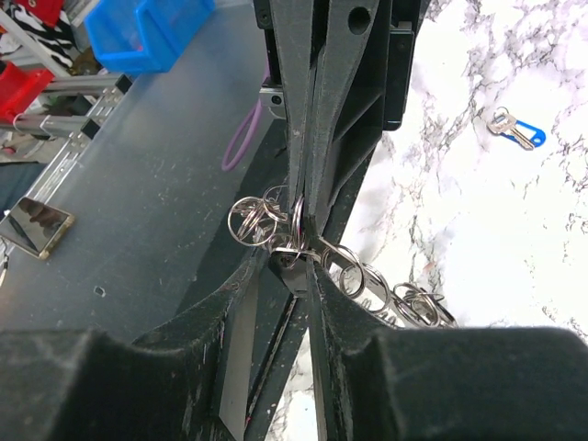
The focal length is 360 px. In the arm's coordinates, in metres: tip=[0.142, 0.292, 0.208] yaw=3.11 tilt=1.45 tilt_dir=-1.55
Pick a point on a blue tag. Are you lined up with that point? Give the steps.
Blue tag: at (537, 138)
Going straight down, the gripper lands at: (367, 362)
Error right in the image ~ 0.190 m
Error up in the image ~ 0.191 m
Image right, in the arm's axes = (cos(yaw), sin(yaw)) = (cos(3.11), sin(3.11)) = (-1.000, 0.032)
Image up, in the arm's axes = (-sin(yaw), cos(yaw)) = (-0.032, -1.000)
Move = error right * image right + error up * image up = 0.190 * (-1.000, 0.032) + 0.191 * (-0.032, -1.000) = (-0.196, -0.185) m
Goal = tip + move = (0.142, 0.292) + (-0.196, -0.185) = (-0.054, 0.107) m
Distance to move = sqrt((-0.196)**2 + (-0.185)**2) = 0.270 m
Lined up (within 0.02 m)? 0.270 >= 0.02, so no
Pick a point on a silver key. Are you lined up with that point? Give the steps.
Silver key: at (503, 124)
Going straight down, the gripper lands at: (367, 362)
Error right in the image ~ 0.167 m
Error up in the image ~ 0.218 m
Image right, in the arm's axes = (cos(yaw), sin(yaw)) = (cos(3.11), sin(3.11)) = (-1.000, 0.032)
Image up, in the arm's axes = (-sin(yaw), cos(yaw)) = (-0.032, -1.000)
Move = error right * image right + error up * image up = 0.167 * (-1.000, 0.032) + 0.218 * (-0.032, -1.000) = (-0.174, -0.213) m
Goal = tip + move = (0.142, 0.292) + (-0.174, -0.213) = (-0.032, 0.079) m
Distance to move = sqrt((-0.174)**2 + (-0.213)**2) = 0.275 m
Lined up (within 0.02 m)? 0.275 >= 0.02, so no
